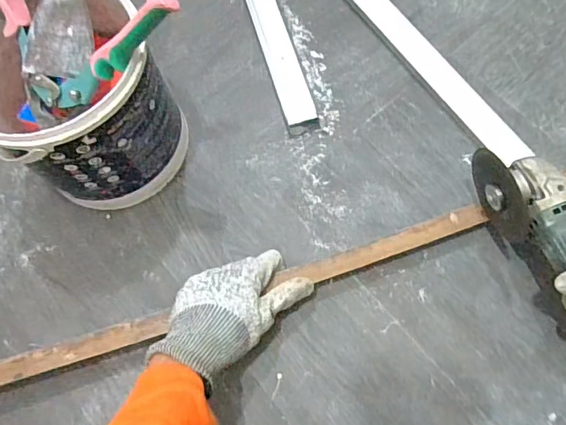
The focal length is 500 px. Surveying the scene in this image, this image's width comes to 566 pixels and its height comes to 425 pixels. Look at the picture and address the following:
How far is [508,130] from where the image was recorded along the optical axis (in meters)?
0.586

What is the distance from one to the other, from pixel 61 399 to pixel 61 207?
0.211 meters

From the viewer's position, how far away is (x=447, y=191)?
587 mm

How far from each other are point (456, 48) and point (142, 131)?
0.432m

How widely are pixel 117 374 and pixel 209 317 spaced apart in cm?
15.4

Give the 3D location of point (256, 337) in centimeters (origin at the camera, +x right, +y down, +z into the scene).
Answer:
(-2.4, 11.8, 48.7)

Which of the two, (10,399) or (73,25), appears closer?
(73,25)

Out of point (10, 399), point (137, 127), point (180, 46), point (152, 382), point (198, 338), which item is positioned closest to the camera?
point (152, 382)

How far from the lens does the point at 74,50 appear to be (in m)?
0.477

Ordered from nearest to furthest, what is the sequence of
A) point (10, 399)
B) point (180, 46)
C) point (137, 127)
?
point (137, 127) → point (10, 399) → point (180, 46)

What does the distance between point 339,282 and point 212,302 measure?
0.155 meters

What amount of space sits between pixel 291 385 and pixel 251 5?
487 millimetres

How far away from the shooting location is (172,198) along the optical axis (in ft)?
1.986

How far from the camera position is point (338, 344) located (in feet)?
1.796

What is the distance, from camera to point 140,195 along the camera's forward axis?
0.601 metres

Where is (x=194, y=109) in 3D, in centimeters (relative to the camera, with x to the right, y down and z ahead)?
(-11.4, -13.4, 64.5)

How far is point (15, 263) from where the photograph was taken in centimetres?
59.5

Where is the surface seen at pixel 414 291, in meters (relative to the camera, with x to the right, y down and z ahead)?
(0.148, 0.087, 0.559)

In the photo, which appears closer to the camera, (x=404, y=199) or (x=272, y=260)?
(x=272, y=260)

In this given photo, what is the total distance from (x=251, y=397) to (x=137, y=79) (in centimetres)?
33.7

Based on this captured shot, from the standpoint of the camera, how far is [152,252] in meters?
0.588

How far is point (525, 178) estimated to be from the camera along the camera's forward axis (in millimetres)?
480
